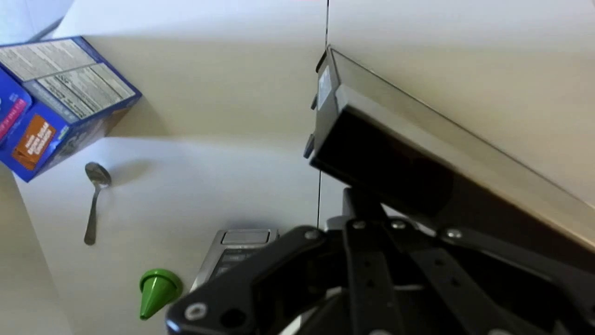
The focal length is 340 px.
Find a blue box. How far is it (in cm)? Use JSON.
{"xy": [67, 96], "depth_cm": 33.6}
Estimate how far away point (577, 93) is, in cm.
40.8
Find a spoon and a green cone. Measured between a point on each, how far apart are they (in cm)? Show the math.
Spoon: pixel (98, 175), depth ≈ 49.1 cm
Green cone: pixel (160, 282), depth ≈ 55.7 cm
Difference across the image ≈ 18.6 cm
Depth difference = 55.7 - 49.1 = 6.6 cm
Total distance = √(difference across the image² + depth difference²) = √(18.6² + 6.6²) = 19.7 cm
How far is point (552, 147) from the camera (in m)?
0.438
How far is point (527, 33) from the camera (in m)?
0.385
